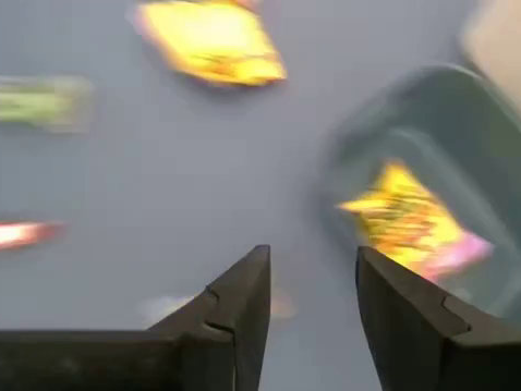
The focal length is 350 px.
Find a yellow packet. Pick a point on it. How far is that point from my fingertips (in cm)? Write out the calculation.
Where the fingertips would meet: pixel (318, 258), depth: about 10.9 cm
Yellow packet: pixel (207, 34), depth: about 21.7 cm
Ahead = object depth - fingertip depth = 21.7 - 10.9 = 10.8 cm
Right of the fingertips: about -5.8 cm
Down from the fingertips: about -12.0 cm
Distance = sqrt(ahead^2 + right^2 + down^2) = sqrt(10.8^2 + (-5.8)^2 + (-12.0)^2) = 17.2 cm
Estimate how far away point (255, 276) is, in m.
0.081
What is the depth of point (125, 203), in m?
0.216
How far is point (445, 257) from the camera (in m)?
0.199
